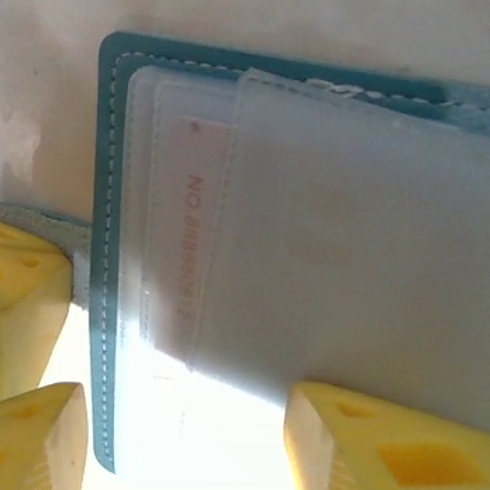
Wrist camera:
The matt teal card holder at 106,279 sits 3.1 cm from the gripper's fingertips.
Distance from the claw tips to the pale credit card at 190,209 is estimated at 3.4 cm.
